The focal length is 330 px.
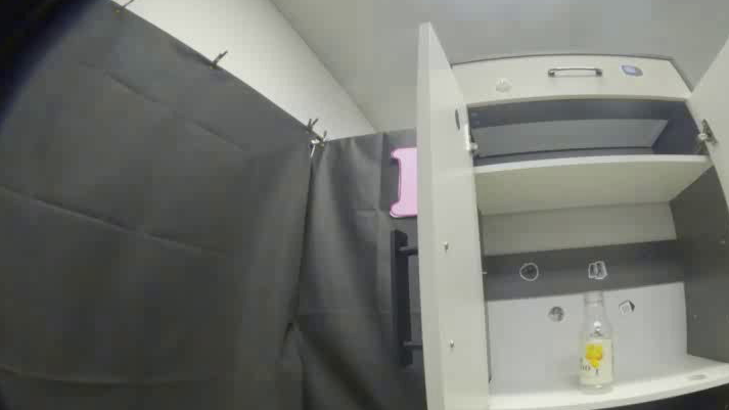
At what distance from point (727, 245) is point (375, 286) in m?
1.043

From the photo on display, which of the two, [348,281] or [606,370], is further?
[348,281]

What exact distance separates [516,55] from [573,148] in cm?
31.3

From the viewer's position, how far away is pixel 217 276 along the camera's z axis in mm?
939

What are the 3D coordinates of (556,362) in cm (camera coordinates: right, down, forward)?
(43.3, 41.0, 57.5)

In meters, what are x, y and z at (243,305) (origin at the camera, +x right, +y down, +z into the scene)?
(-0.414, 0.343, 0.984)

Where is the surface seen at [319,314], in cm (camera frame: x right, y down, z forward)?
(-18.1, 44.2, 113.9)

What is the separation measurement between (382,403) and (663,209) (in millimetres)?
1105

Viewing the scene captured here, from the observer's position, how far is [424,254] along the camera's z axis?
228mm

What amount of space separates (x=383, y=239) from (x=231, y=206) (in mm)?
571

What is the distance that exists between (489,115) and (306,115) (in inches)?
73.89

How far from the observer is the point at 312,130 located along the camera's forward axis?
1615 millimetres

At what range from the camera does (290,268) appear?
4.007 ft

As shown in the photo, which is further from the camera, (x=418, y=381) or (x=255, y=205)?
(x=255, y=205)

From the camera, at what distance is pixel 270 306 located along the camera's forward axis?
3.523 ft

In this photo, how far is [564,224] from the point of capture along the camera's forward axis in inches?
26.98

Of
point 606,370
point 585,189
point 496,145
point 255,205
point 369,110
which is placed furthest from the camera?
point 369,110

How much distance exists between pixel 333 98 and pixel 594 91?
2.449 metres

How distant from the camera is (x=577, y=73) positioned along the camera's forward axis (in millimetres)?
521

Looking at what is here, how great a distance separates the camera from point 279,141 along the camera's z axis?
1.383 meters

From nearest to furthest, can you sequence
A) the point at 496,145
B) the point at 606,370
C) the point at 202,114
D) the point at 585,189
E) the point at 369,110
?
the point at 606,370, the point at 585,189, the point at 496,145, the point at 202,114, the point at 369,110

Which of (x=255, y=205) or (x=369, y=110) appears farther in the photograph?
(x=369, y=110)

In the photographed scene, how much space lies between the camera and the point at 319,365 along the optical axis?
1052 mm
